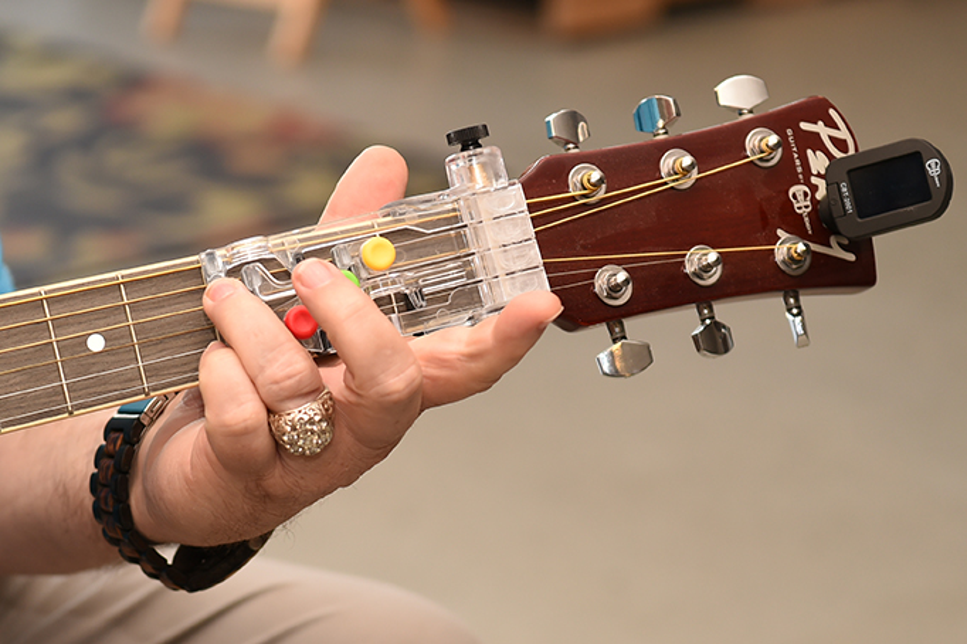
### Need the fret wire at [57, 355]'s length. [centimetres] Answer in a sentence.
Along its longest axis, the fret wire at [57, 355] measures 4.7 centimeters.

### Quick check: how far is the gold ring at [305, 426] from the guitar headstock at [696, 216] in centimetres? Answer in a sentence.
As the crow flies, the gold ring at [305, 426] to the guitar headstock at [696, 216] is 17.5 centimeters.

### Could you estimate how far the gold ring is from the camera in centimetres? Answer in a sentence.
Looking through the camera, the gold ring is about 55.7 centimeters away.

### How wide must the gripper open to fit around the tuning peg at [623, 353] in centimetres? Answer in a sentence.
From the image, the width of the tuning peg at [623, 353] is estimated at 2.1 centimeters.

### open gripper how much for the fret wire at [57, 355] in centimetres? Tell me briefly.
The fret wire at [57, 355] has a width of 0.2 centimeters.

